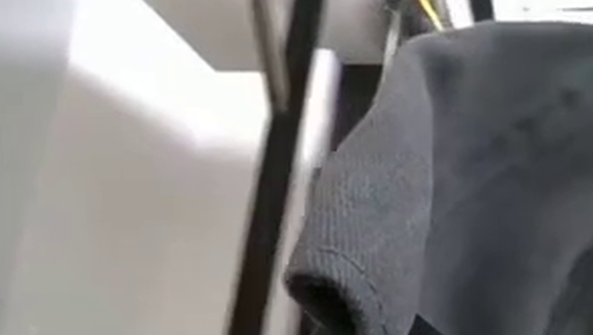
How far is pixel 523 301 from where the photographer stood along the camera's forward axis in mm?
142

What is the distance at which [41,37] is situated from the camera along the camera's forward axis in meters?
2.620

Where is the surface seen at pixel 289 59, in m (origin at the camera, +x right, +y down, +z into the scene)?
(-0.007, -0.122, 0.761)

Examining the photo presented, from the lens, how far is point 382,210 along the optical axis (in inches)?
4.00

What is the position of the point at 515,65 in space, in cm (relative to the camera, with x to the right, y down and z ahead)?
(4.9, -2.3, 14.7)

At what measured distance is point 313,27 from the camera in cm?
74.8

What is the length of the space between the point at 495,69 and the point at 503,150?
0.018 meters

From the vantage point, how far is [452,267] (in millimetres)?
141

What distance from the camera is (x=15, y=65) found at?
2.621 metres

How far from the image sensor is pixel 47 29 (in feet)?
8.615

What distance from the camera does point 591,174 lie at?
15.1 cm

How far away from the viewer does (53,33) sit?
261.1 cm

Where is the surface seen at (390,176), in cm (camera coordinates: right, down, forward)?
(1.6, 0.2, 10.8)
